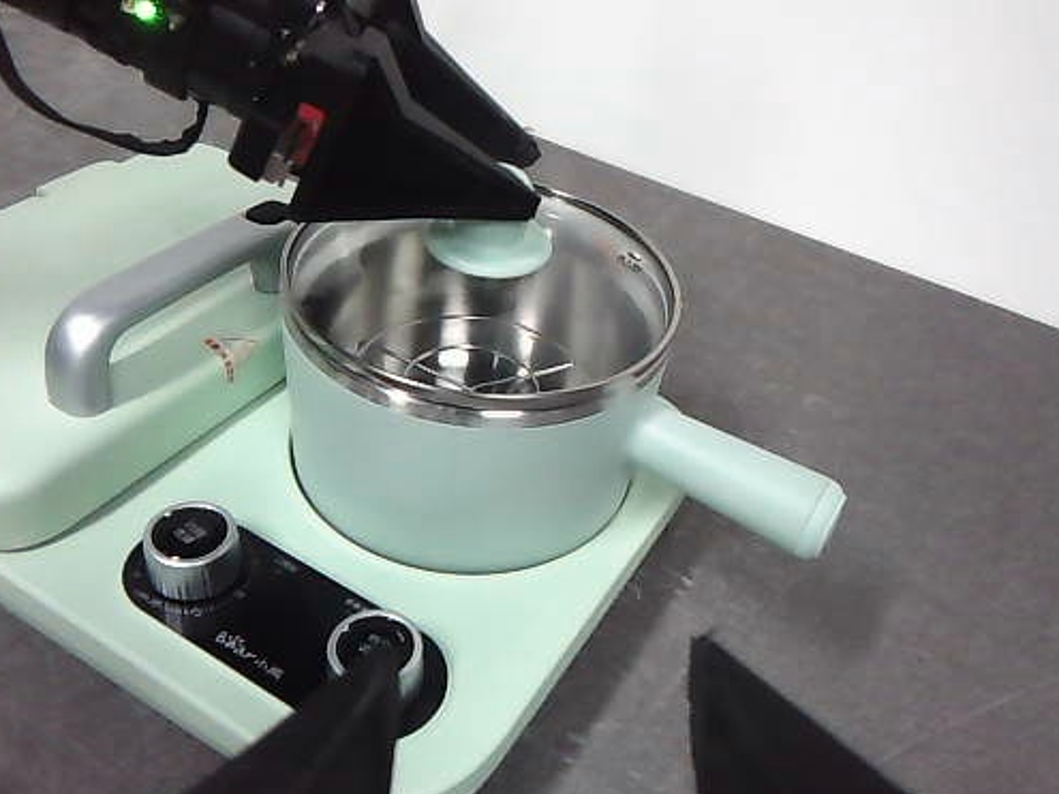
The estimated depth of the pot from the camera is 0.43 m.
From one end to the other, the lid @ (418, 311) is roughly 0.15 m.
